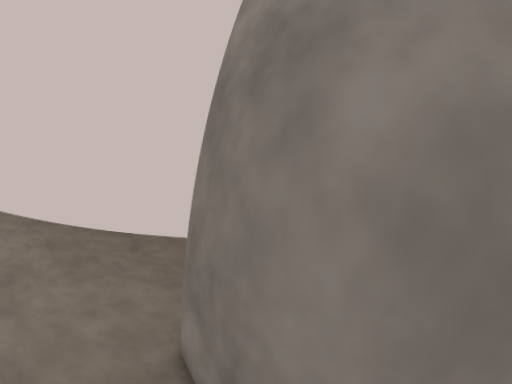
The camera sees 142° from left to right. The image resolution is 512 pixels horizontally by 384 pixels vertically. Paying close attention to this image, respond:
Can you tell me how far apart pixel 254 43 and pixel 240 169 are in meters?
0.187

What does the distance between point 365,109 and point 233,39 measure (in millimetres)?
346

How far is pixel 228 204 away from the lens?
22.6 cm

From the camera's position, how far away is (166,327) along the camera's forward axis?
42.7 centimetres

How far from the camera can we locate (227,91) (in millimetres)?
286

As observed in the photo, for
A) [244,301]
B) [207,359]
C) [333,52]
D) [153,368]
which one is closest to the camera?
[333,52]

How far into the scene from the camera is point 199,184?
323 mm

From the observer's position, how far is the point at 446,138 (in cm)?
6.3

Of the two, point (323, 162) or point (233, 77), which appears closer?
point (323, 162)

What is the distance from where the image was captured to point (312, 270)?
120 millimetres

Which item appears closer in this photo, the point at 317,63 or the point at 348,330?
the point at 348,330

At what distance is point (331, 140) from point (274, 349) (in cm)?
16.2

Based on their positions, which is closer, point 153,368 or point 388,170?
point 388,170

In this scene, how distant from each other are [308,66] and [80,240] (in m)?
1.173

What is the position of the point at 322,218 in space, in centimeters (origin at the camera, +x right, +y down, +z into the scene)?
(4.0, 1.6, 12.0)

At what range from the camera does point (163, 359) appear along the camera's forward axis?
312 millimetres

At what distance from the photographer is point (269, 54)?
0.200 metres

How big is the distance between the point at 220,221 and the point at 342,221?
15.9cm

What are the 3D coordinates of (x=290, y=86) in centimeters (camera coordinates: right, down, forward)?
(3.0, -9.2, 16.2)

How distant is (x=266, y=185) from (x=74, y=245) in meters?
1.038

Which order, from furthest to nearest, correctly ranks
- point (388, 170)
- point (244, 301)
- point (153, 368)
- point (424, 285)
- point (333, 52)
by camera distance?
point (153, 368)
point (244, 301)
point (333, 52)
point (388, 170)
point (424, 285)

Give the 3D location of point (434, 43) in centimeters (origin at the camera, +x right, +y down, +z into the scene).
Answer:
(9.6, -8.0, 6.0)

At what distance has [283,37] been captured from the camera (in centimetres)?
18.1
